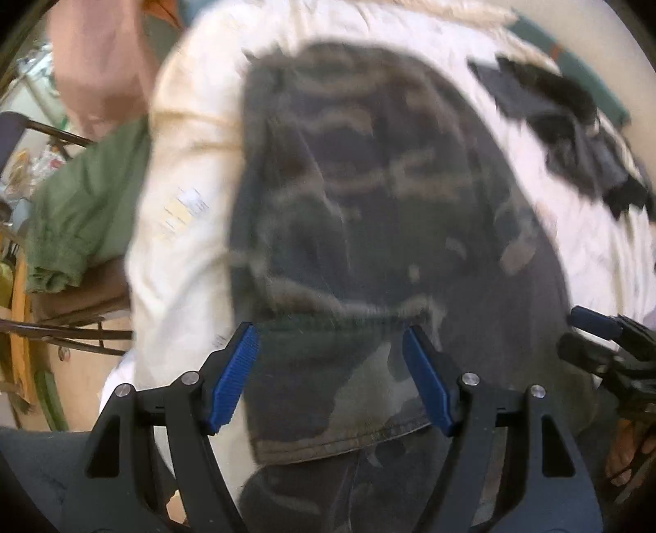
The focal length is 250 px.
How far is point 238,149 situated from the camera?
223mm

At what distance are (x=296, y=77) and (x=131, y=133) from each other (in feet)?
0.88

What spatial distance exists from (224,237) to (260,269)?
0.06 m

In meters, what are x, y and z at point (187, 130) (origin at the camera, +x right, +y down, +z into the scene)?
(-0.164, -0.155, 0.230)

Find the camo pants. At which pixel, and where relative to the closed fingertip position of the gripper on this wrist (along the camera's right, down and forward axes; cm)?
[368,230], offset (3.0, -6.0, 5.8)

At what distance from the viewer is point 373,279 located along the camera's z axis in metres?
0.17

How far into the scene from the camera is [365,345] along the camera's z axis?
15.4 centimetres

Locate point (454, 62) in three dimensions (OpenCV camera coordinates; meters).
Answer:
(0.269, -0.433, 0.363)

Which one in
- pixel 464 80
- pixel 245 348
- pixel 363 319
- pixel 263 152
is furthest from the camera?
pixel 464 80

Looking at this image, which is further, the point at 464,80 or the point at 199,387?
the point at 464,80

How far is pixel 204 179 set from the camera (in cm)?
20.6

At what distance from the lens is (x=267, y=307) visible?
0.512 ft

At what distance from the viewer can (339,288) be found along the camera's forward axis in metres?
0.17

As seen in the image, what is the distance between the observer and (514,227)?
20.1 centimetres

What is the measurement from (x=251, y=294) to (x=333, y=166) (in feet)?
0.40

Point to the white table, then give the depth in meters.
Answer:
[185,254], 0.183 meters

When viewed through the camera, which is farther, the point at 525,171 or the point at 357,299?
the point at 525,171

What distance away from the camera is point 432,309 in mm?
176
